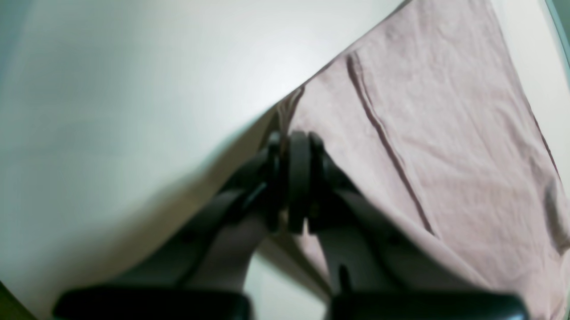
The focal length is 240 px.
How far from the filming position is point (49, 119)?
12.4cm

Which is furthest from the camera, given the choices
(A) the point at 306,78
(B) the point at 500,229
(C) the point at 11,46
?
(B) the point at 500,229

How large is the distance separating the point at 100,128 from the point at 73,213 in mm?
48

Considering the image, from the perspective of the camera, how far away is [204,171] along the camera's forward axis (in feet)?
0.502

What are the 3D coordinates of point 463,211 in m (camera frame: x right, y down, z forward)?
(0.178, 0.051, 0.246)

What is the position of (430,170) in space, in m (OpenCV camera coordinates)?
(0.133, 0.007, 0.229)

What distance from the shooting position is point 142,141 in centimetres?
14.1

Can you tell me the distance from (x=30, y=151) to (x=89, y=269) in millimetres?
68

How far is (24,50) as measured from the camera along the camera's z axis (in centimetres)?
12.1

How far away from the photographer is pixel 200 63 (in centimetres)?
15.6

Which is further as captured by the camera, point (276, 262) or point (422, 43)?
point (422, 43)

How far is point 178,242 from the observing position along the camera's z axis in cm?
6.1

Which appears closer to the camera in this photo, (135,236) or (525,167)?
(135,236)

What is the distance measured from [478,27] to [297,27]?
238mm

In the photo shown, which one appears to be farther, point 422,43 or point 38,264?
point 422,43

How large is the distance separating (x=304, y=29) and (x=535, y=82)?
35.3 centimetres

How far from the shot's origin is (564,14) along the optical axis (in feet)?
1.259

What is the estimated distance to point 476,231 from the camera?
253 millimetres

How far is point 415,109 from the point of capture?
22.7 centimetres

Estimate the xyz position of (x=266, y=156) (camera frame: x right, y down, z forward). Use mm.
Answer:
(-10, -2, 97)

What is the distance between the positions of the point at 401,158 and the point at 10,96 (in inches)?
10.23

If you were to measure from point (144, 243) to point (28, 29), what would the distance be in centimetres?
12.8

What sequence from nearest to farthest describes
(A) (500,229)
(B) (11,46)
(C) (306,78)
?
(B) (11,46) → (C) (306,78) → (A) (500,229)
